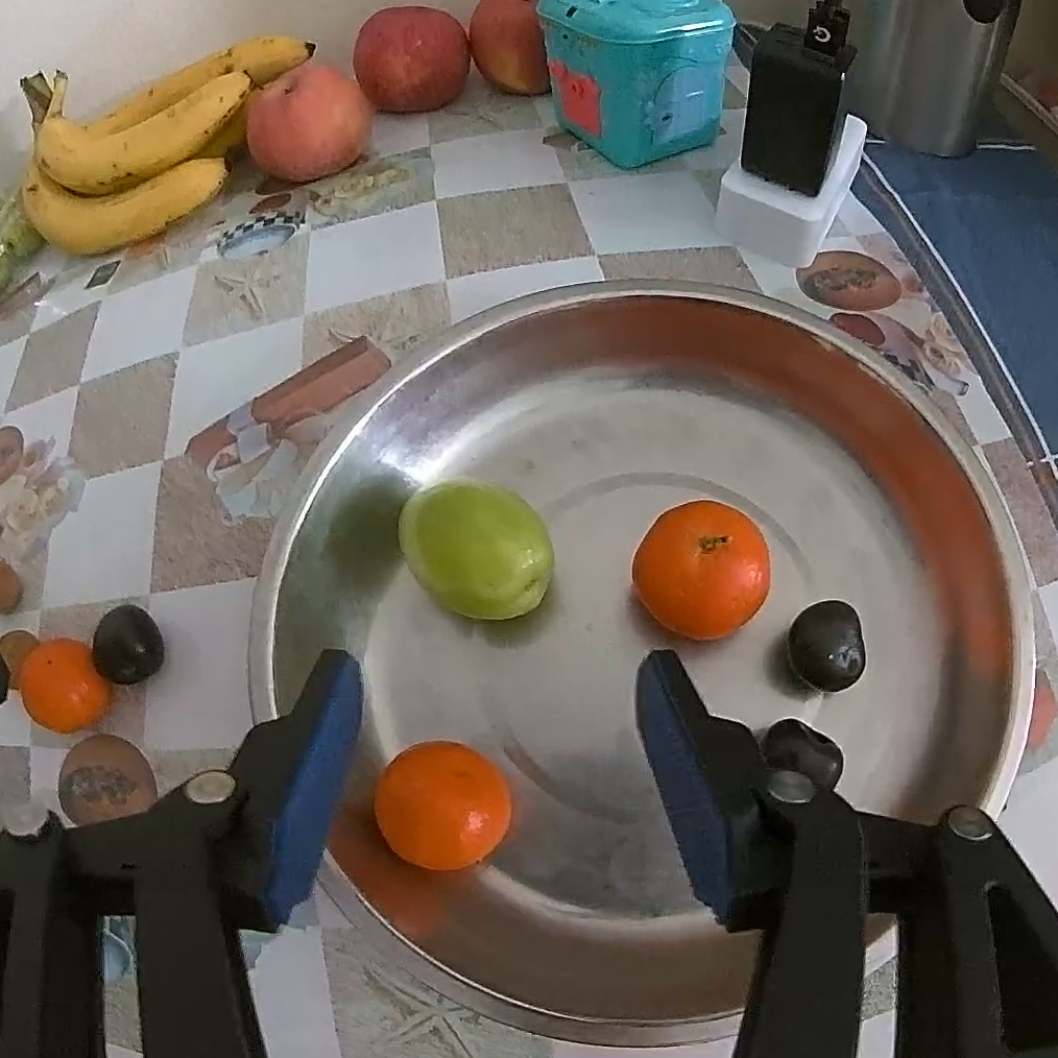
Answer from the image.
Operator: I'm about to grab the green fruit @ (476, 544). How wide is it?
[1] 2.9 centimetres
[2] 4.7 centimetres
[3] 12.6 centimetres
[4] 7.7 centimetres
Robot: 2
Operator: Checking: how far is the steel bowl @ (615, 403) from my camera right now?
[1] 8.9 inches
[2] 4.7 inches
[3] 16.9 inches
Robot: 1
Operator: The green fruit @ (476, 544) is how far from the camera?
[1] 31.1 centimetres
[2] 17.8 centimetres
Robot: 2
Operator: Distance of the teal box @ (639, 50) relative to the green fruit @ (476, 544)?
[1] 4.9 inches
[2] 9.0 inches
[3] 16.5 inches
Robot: 2
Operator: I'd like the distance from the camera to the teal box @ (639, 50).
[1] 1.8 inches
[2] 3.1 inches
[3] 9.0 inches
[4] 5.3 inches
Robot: 3
